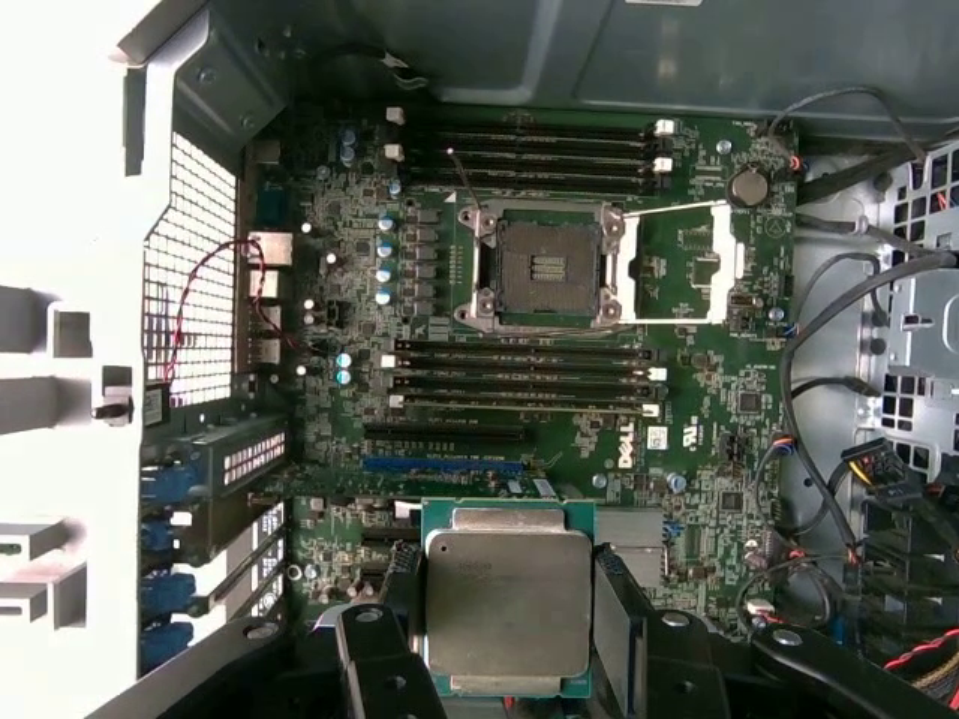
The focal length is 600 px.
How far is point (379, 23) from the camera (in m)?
0.265
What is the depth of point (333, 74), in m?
0.308
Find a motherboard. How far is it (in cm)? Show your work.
Position in the image: (537, 300)
Edges: (276, 366), (775, 366)
Span in pixels = 775 - 276 = 499 px
Real span ≈ 28.8 cm
Depth = focal length * real span / span in pixels = 600 * 28.8 / 499 = 34.6 cm
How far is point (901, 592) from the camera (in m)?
0.280
